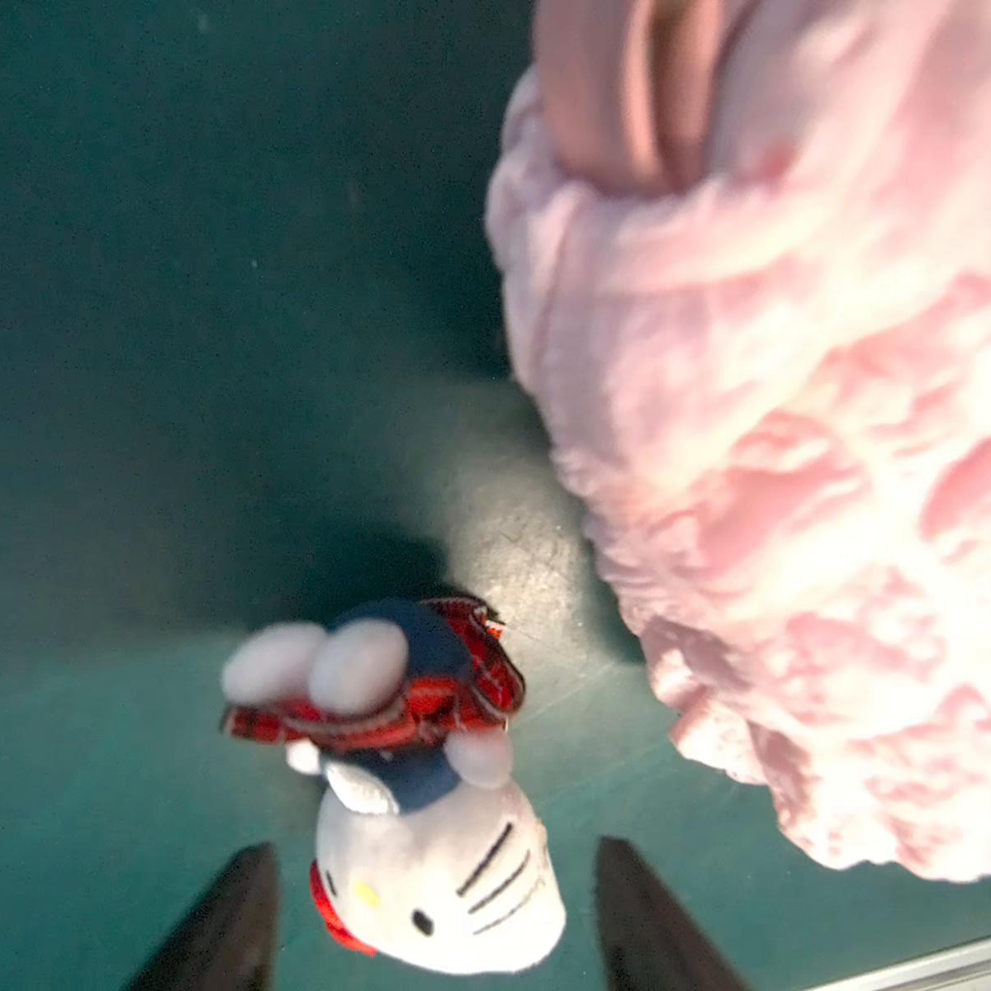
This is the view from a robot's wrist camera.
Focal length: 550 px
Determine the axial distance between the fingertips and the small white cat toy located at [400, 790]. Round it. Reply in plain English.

0.01 m more.

